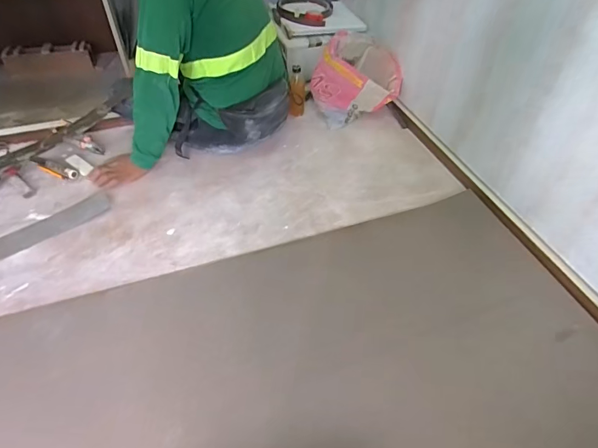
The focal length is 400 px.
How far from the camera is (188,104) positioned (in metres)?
1.221

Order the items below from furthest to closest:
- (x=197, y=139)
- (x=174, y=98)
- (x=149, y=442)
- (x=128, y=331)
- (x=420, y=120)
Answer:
(x=420, y=120), (x=197, y=139), (x=174, y=98), (x=128, y=331), (x=149, y=442)

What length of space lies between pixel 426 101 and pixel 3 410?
1392 millimetres

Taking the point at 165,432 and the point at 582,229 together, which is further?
the point at 582,229

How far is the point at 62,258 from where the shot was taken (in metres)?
1.016

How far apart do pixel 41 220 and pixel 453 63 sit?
49.60 inches

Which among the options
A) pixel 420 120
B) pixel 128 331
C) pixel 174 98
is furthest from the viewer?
pixel 420 120

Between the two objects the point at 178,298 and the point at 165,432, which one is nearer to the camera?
the point at 165,432

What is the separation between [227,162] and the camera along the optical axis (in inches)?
50.37

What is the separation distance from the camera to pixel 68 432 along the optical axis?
2.524ft

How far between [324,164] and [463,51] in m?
0.524

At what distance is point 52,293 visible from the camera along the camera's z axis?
954 millimetres

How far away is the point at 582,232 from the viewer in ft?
2.957

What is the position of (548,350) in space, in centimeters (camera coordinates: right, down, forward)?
(52.2, 26.4, 81.1)

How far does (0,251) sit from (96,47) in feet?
5.982

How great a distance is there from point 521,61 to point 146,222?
1048mm

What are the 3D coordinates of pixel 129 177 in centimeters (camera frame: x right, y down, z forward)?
(-50.5, -13.9, 119.3)

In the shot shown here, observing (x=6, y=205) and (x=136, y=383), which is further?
(x=6, y=205)

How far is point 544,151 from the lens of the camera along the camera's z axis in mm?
936

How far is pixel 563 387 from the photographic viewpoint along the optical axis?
0.767m

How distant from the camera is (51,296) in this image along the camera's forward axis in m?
0.948

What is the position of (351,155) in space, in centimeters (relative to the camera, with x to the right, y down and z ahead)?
(18.0, -23.5, 135.3)

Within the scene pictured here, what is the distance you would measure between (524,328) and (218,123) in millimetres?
969
